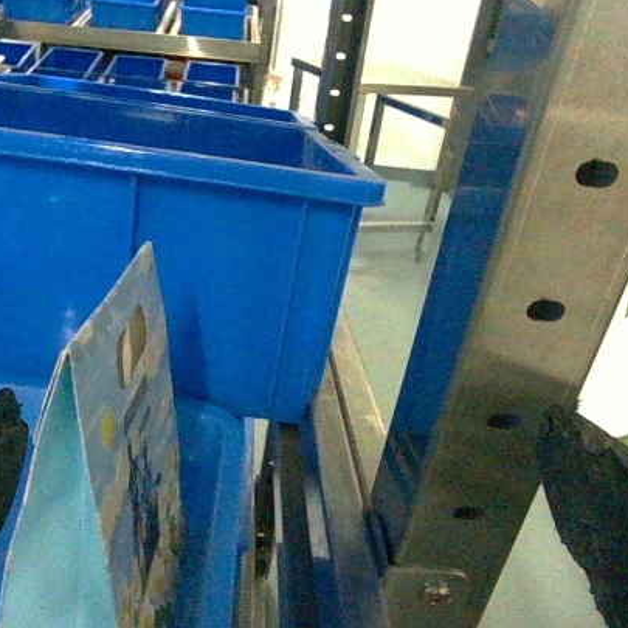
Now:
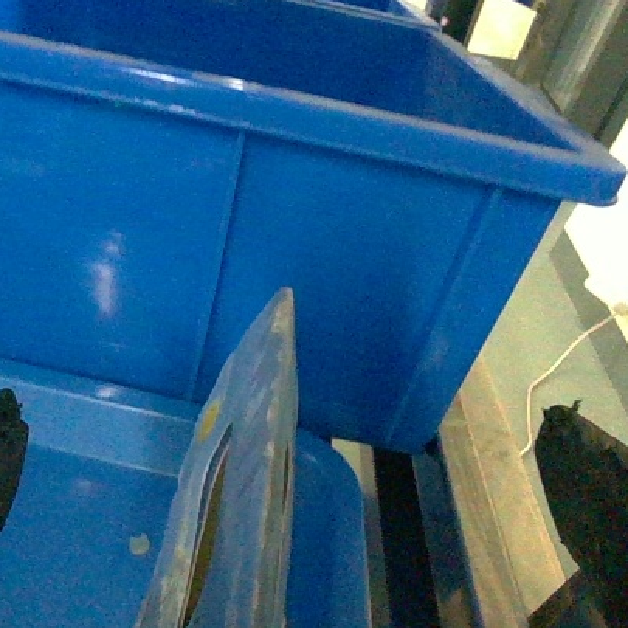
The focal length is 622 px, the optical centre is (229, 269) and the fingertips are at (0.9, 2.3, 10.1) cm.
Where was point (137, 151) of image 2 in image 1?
[64, 197]
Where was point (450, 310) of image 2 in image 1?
[297, 294]
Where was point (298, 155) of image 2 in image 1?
[174, 190]
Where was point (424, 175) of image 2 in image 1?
[260, 198]
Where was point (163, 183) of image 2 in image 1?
[84, 219]
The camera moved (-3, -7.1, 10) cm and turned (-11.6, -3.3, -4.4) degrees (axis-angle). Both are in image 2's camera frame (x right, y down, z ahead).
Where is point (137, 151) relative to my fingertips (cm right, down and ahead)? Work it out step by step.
Match in image 1: (64, 197)
Lens distortion: small
Corrected for the turn = (64, 197) rotated by (11.6, 3.3, 4.4) degrees = (106, 55)
Shift in y = 55 - 151 = -96 px
Pixels from centre = 55 - 269 = -214 px
Depth = (focal length × move down - pixels from centre × move ahead) / shift = (622 × (-7.1) - (-214) × 10) / (-96) = (-4416.2 - (-2140)) / (-96) = -2276.2 / (-96) = 23.7 cm
Right of the camera = (x - centre x) × depth / focal length = (137 - 229) × 23.7 / 622 = -3.5 cm
Down from the camera = (y - centre y) × depth / focal length = (151 - 269) × 23.7 / 622 = -4.5 cm
From the fingertips = (right, down, depth) - fingertips = (-3.5, -4.5, 23.7) - (0.9, 2.3, 10.1) = (-4.4, -6.8, 13.6) cm
Would closing now pinch that exact spot? no
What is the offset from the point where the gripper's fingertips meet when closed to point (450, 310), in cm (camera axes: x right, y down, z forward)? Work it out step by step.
Match in image 1: (297, 294)
Lens distortion: small
Corrected for the turn = (297, 294) rotated by (11.6, 3.3, 4.4) degrees = (337, 174)
Shift in y = 174 - 310 = -136 px
Pixels from centre = 174 - 269 = -95 px
Depth = (focal length × move down - pixels from centre × move ahead) / shift = (622 × (-7.1) - (-95) × 10) / (-136) = (-4416.2 - (-950)) / (-136) = -3466.2 / (-136) = 25.5 cm
Right of the camera = (x - centre x) × depth / focal length = (450 - 229) × 25.5 / 622 = 9.1 cm
Down from the camera = (y - centre y) × depth / focal length = (310 - 269) × 25.5 / 622 = 1.7 cm
From the fingertips = (right, down, depth) - fingertips = (9.1, 1.7, 25.5) - (0.9, 2.3, 10.1) = (8.2, -0.6, 15.4) cm
Would closing now pinch that exact spot? no
